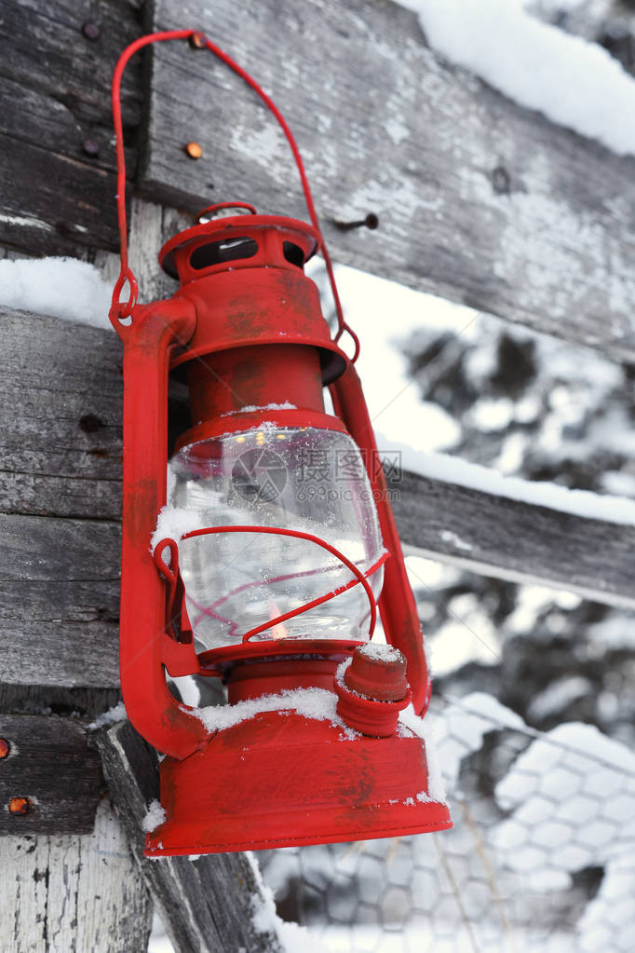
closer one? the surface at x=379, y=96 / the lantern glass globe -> The lantern glass globe
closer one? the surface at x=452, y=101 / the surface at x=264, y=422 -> The surface at x=264, y=422
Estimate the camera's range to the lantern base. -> About 46.2 centimeters
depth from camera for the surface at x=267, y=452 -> About 52.8 centimeters
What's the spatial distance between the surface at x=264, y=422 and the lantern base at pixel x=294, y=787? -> About 14.7 centimeters
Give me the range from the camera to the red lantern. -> About 52.1 centimeters
